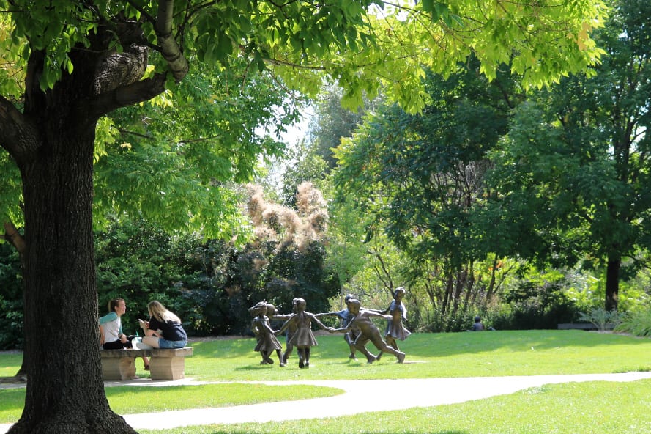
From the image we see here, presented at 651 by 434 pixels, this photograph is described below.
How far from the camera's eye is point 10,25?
10996mm

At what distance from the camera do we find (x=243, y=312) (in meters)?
31.1

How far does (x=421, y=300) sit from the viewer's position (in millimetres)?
37087

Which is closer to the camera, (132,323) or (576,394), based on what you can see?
(576,394)

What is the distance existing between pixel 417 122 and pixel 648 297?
10856mm

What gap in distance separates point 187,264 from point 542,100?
43.5 feet

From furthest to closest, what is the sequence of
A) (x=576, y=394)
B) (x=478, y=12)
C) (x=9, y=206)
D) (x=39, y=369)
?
(x=9, y=206) → (x=576, y=394) → (x=478, y=12) → (x=39, y=369)

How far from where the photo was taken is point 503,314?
3180 cm

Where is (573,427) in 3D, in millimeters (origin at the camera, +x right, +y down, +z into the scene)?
(2530, 2149, 8980)

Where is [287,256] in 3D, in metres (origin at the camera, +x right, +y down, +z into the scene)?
(-1.35, 1.40, 31.75)

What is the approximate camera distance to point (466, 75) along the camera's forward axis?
32968 millimetres

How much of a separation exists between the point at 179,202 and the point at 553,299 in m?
19.5

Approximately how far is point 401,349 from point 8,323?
1323 centimetres

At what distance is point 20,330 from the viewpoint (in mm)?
28964

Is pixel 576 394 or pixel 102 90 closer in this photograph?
pixel 102 90

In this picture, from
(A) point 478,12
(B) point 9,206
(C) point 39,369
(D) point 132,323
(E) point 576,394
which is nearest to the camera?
(C) point 39,369

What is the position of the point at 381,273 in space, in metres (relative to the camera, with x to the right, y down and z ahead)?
(2.38, 2.40, 38.16)

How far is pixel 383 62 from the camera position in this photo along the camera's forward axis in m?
9.95

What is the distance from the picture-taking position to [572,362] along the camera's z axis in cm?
1796

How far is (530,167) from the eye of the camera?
29.4 meters

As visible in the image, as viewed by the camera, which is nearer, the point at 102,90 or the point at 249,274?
the point at 102,90

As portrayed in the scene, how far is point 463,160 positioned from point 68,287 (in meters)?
26.3

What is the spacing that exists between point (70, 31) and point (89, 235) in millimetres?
1822
